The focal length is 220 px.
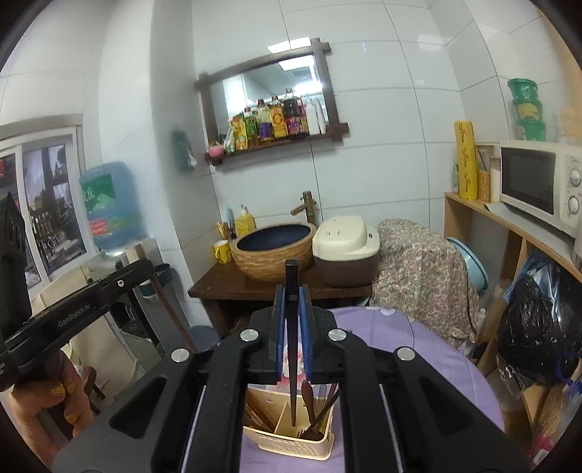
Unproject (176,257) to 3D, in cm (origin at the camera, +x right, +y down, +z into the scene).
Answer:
(-54.2, 10.5, 96.0)

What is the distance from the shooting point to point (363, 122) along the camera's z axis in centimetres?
96.5

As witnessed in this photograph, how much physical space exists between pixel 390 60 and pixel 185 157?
45.07 inches

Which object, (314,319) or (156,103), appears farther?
(156,103)

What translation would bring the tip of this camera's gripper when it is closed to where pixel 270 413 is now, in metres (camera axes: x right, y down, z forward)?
(-0.037, 0.261, 0.156)

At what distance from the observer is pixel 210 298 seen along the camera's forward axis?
37.22 inches

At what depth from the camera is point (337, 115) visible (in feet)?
3.139

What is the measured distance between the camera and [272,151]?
110.9 cm

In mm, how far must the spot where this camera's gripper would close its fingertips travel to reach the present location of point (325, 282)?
694

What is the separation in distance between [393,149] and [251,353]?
114.9 cm

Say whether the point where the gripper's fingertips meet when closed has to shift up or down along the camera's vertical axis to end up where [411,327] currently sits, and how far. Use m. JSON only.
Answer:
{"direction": "down", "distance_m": 0.201}

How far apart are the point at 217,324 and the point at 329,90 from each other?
133.4 cm

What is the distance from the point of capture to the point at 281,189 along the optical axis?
3.841 feet

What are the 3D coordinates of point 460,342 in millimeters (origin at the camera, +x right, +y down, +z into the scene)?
(755, 477, 696)

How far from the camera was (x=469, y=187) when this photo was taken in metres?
0.754

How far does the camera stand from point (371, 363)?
0.063 metres

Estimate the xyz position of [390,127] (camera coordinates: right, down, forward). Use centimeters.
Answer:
(49.6, -53.4, 94.2)

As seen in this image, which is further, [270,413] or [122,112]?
[122,112]

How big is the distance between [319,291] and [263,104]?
90.2 cm

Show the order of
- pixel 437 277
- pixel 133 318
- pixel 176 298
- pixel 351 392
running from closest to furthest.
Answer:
pixel 351 392 → pixel 437 277 → pixel 133 318 → pixel 176 298

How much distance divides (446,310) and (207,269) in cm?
113.0

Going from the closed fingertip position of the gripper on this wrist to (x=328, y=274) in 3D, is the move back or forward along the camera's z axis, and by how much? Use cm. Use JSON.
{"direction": "forward", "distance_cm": 62.4}

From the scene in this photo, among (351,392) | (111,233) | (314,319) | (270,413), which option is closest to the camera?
(351,392)

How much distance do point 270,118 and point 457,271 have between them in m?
1.057

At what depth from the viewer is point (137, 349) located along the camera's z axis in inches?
35.18

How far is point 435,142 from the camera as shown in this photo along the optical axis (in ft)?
2.980

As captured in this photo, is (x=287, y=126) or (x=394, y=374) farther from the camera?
(x=287, y=126)
